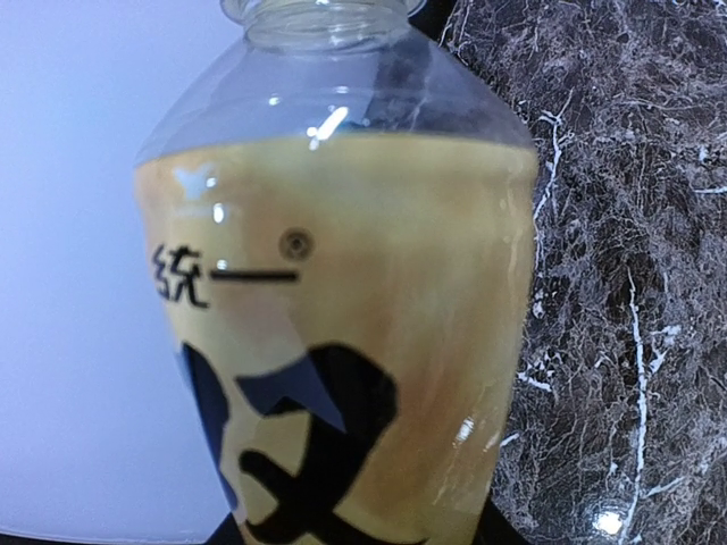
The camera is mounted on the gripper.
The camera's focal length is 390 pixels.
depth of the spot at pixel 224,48 Approximately 54 cm
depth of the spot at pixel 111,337 Approximately 47 cm
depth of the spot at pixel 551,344 Approximately 33 cm
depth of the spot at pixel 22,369 Approximately 39 cm
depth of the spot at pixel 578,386 Approximately 30 cm
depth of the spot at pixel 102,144 Approximately 45 cm
